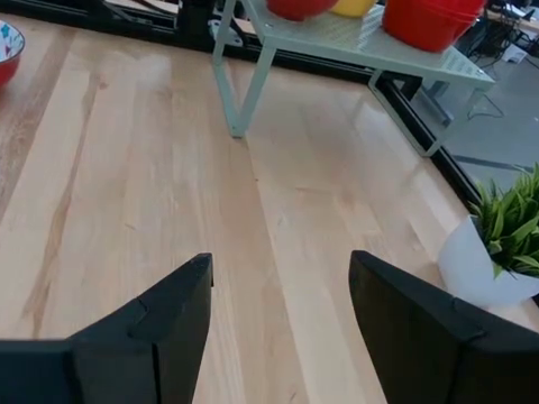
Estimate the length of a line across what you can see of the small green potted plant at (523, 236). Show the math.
Physical span ≈ 9.7 cm
Edges: (510, 187), (538, 292)
Span in the image = sqrt((538 - 510)^2 + (292 - 187)^2) = 109 px
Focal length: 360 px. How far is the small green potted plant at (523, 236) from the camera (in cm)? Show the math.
Distance = focal length * physical span / span in the image = 360 * 9.7 / 109 = 32.0 cm
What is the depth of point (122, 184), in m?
0.35
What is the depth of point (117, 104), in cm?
44.1
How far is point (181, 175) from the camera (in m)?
0.39
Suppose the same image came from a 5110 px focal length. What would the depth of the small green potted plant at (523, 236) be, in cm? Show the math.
Distance = focal length * physical span / span in the image = 5110 * 9.7 / 109 = 454.7 cm
